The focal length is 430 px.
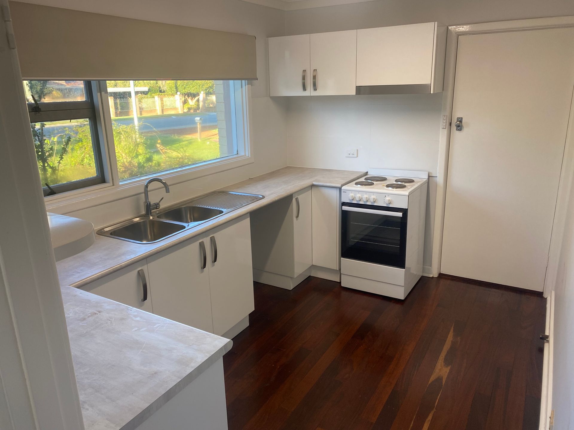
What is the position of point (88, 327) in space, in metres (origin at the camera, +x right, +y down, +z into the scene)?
(-0.66, 0.37, 1.44)

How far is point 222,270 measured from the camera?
2715 mm

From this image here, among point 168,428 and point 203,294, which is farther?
point 203,294

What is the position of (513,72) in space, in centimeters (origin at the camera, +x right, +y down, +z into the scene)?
(167, -105, 321)

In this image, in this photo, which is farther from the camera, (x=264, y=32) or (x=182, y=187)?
(x=264, y=32)

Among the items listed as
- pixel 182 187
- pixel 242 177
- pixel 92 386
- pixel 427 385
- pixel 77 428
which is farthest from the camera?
pixel 242 177

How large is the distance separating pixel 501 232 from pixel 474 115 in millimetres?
969

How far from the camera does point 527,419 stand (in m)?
2.19

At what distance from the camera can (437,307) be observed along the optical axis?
10.9ft

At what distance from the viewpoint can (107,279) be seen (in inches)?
77.3

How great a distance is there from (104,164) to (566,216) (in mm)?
3201

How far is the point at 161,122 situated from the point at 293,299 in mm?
1693

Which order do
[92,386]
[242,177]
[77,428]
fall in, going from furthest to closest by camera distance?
1. [242,177]
2. [92,386]
3. [77,428]

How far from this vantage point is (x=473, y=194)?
3562 mm

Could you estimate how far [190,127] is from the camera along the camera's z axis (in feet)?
11.0

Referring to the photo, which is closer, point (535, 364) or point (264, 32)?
point (535, 364)

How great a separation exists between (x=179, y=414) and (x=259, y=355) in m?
1.58

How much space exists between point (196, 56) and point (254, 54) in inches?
28.5

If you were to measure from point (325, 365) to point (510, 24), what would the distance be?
106 inches

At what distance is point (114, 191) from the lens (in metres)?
2.63

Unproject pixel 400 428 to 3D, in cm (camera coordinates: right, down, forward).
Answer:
(56, 106, 216)

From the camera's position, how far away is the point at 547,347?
8.85 ft

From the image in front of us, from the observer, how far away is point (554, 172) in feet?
10.6
